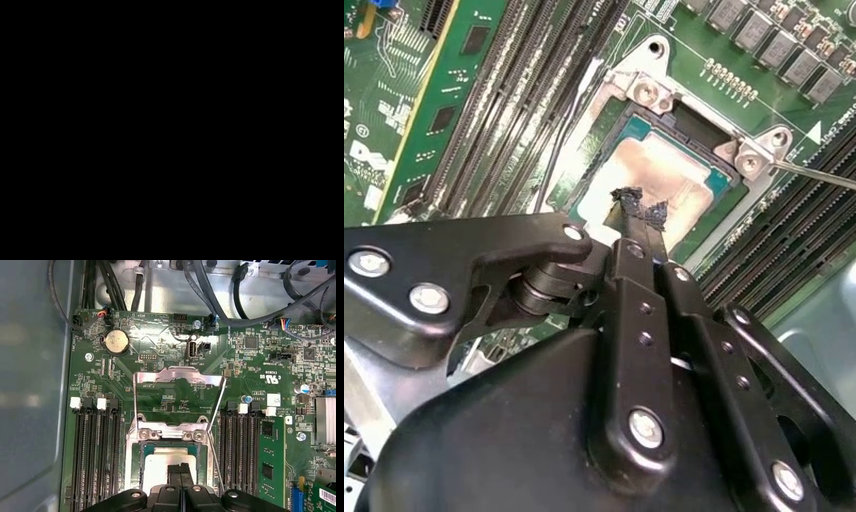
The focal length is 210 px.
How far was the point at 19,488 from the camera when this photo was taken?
0.400 ft

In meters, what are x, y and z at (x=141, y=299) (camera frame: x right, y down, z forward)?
(-0.025, -0.087, 0.205)

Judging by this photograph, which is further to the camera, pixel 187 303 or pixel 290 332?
pixel 187 303

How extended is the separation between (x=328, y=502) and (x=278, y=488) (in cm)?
3.5

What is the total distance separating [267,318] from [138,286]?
0.413 ft

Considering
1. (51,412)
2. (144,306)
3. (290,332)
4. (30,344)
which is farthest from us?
(144,306)

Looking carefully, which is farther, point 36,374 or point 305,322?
point 305,322

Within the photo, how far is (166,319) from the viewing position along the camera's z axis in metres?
0.19

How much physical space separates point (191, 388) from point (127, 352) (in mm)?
65

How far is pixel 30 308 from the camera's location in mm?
125

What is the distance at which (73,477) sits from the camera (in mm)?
172

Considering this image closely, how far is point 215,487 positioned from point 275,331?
6.04 inches

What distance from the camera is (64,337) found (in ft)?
0.57

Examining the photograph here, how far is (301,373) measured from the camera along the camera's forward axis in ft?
0.64

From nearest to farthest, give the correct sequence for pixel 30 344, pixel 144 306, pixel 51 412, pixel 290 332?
pixel 30 344 → pixel 51 412 → pixel 290 332 → pixel 144 306

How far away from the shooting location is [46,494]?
0.504ft

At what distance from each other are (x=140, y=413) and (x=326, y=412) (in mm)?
164

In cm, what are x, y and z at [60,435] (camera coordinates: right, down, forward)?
(-8.7, 3.9, 17.0)

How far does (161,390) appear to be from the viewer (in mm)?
184

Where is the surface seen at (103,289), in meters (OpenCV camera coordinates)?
(-0.062, -0.097, 0.203)

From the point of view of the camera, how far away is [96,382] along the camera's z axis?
18.1cm

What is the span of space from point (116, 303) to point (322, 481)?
0.759ft

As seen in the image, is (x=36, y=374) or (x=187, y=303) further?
(x=187, y=303)
